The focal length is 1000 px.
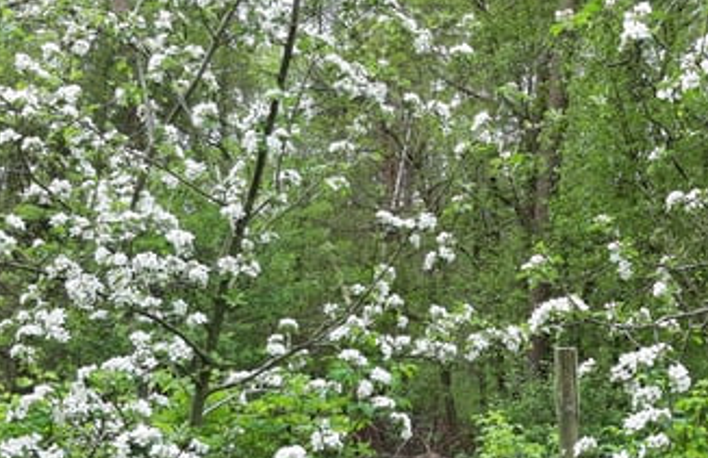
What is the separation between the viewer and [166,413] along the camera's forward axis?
4.32m

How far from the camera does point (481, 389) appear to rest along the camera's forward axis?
559 inches

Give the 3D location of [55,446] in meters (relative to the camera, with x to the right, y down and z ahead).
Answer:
(-1.09, 0.81, 3.96)

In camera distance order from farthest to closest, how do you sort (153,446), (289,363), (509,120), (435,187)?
(509,120)
(435,187)
(289,363)
(153,446)

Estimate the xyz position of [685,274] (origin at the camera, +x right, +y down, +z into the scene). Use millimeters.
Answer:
(1424, 195, 4141)

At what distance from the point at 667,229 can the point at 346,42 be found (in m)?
3.26

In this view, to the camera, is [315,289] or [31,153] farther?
[315,289]

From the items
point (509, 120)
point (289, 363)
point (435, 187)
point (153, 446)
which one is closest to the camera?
point (153, 446)

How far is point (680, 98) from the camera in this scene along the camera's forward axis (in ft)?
11.2

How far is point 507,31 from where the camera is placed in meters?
12.3

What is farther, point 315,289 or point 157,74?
point 315,289

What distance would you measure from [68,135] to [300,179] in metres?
0.93

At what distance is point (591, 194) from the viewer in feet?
32.8

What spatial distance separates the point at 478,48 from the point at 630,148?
334cm

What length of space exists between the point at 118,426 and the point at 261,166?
1150mm

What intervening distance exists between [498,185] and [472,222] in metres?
0.87

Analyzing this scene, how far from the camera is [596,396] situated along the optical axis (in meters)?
9.19

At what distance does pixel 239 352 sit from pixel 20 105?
8601 millimetres

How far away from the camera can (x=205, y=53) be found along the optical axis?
4.63 meters

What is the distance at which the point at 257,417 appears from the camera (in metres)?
4.05

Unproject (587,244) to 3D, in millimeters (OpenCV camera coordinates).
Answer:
(2588, 165, 10851)

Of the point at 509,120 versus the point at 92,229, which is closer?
the point at 92,229

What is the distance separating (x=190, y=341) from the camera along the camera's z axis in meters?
4.00
